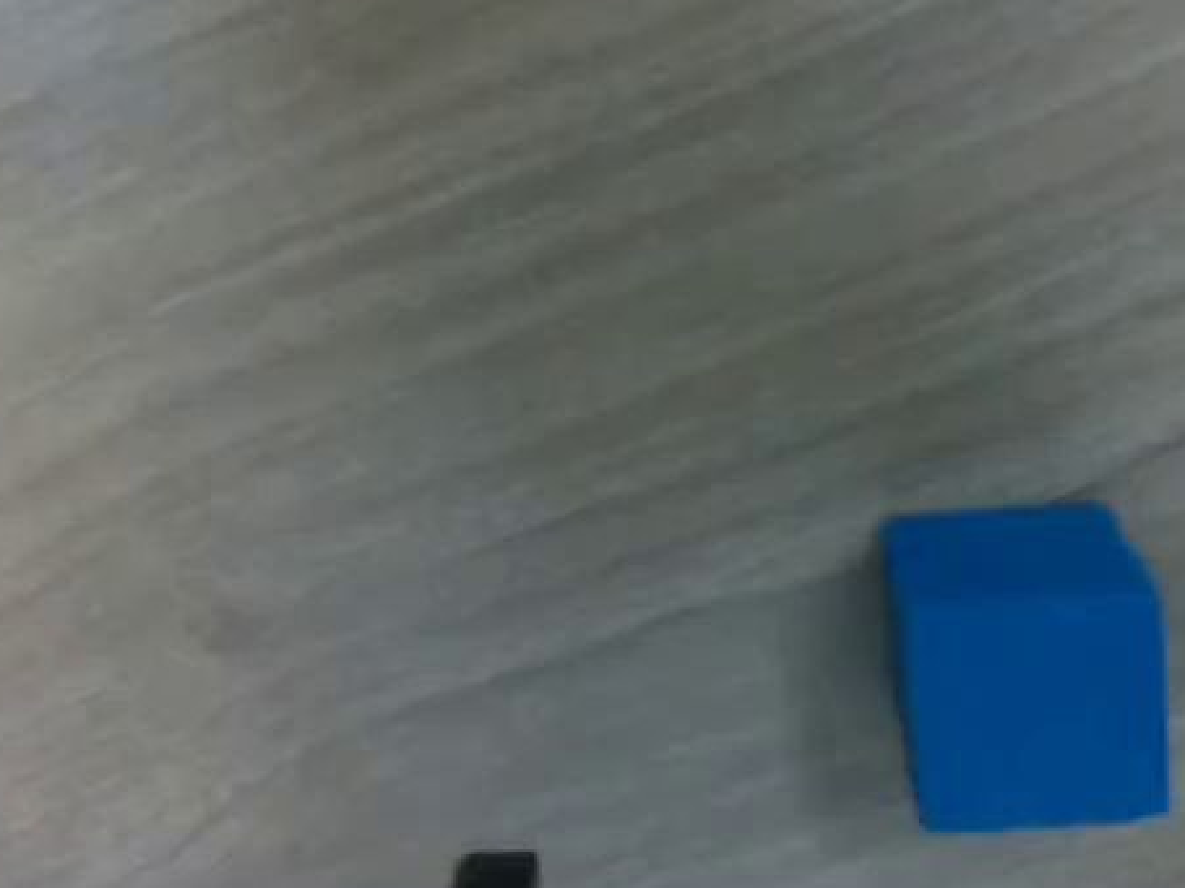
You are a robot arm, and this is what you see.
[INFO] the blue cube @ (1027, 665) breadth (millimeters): 26
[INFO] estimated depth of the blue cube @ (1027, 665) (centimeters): 15.8
